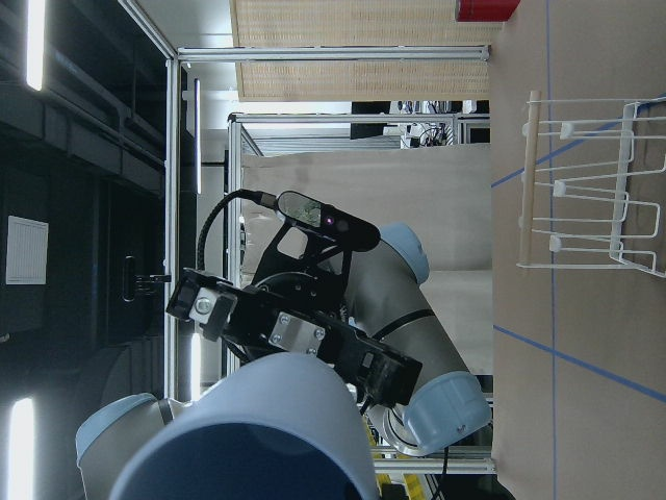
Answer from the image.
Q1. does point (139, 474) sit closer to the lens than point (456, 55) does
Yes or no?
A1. Yes

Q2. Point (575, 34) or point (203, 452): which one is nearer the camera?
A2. Point (203, 452)

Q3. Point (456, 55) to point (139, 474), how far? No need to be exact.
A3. 1445 millimetres

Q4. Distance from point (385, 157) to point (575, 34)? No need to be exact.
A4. 1124 millimetres

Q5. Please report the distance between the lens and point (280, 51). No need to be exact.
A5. 1393 millimetres

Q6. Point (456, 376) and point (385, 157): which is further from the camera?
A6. Point (385, 157)

